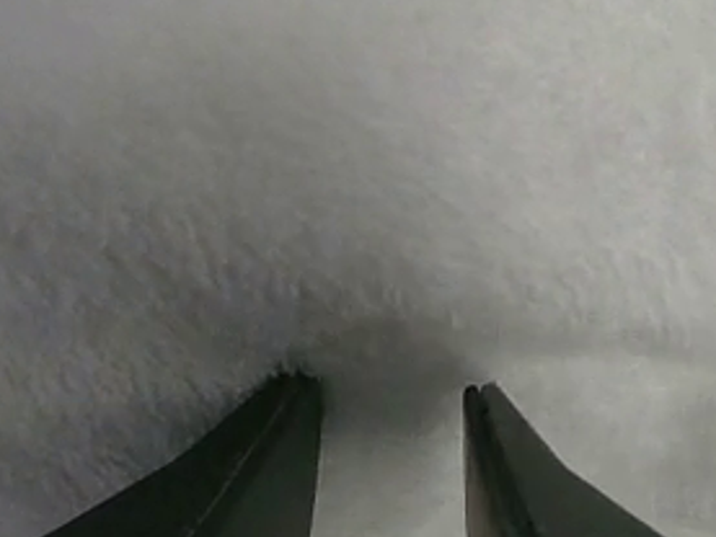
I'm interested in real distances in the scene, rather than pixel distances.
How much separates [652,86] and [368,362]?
2.39 inches

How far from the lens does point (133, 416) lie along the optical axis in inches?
5.55

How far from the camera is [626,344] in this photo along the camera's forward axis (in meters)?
0.174

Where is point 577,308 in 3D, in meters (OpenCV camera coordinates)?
(0.036, 0.007, 0.164)

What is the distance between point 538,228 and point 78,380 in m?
0.070

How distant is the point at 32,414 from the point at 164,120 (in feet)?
0.140

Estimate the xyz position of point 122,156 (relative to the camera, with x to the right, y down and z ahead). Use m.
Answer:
(-0.028, -0.014, 0.126)

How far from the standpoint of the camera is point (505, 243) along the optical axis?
0.153 metres

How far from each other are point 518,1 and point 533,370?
0.207 ft

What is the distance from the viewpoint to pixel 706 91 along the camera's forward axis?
0.525ft

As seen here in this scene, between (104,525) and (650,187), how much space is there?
105mm

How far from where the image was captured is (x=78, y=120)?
12.2 cm

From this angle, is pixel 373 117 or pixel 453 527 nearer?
pixel 373 117

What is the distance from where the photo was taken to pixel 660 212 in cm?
16.3

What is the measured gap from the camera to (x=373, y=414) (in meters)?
0.160

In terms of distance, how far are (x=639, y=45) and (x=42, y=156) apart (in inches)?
3.41

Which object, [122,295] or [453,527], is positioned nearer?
[122,295]

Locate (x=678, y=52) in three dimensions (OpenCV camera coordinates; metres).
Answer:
(0.049, -0.033, 0.154)

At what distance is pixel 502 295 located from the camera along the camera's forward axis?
0.158 m

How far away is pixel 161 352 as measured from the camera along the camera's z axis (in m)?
0.139
